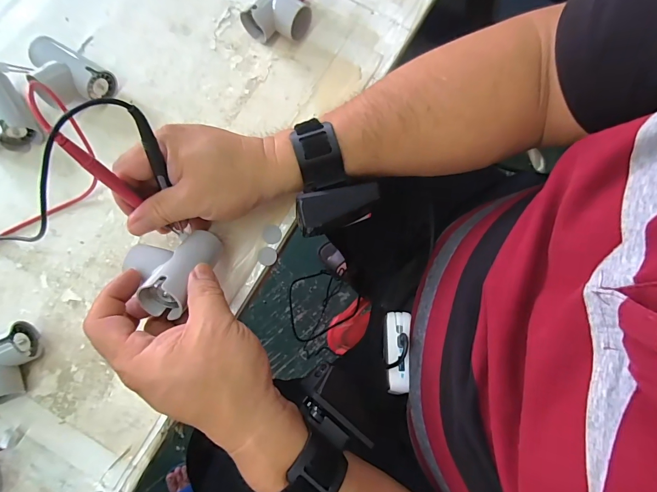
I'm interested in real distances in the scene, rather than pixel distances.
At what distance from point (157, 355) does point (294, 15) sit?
1.104 feet

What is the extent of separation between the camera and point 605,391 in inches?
6.97

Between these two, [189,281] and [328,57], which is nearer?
[189,281]

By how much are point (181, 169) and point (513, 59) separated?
25.4cm

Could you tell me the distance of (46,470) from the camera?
296 mm

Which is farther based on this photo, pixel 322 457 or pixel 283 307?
pixel 283 307

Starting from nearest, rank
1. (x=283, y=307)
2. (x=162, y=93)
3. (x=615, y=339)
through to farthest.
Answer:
(x=615, y=339) < (x=162, y=93) < (x=283, y=307)

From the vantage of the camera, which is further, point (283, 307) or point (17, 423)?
point (283, 307)

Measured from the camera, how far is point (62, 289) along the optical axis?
328 mm

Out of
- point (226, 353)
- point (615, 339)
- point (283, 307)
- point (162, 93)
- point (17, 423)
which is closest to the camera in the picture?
point (615, 339)

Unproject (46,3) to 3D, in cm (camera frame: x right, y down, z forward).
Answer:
(-30.6, -26.3, 39.0)

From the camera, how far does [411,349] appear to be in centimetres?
31.1

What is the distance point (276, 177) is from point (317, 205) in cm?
4.0

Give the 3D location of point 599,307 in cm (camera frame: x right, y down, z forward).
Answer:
(13.8, 3.1, 18.3)

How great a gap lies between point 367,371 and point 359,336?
24.3 centimetres

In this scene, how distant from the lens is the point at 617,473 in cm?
15.3

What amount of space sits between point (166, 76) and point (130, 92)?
1.55 inches

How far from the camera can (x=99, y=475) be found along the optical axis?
0.973 feet

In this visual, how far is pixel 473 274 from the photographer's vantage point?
285 millimetres

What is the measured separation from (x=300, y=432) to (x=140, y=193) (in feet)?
0.708

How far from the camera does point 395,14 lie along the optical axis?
389 mm

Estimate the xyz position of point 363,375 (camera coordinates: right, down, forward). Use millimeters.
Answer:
(47, 174, 485)

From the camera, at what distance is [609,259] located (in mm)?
187
